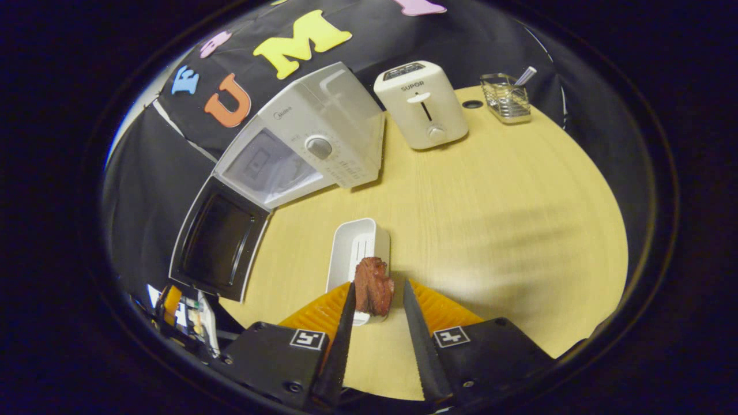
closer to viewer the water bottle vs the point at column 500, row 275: water bottle not found
white tray visible: YES
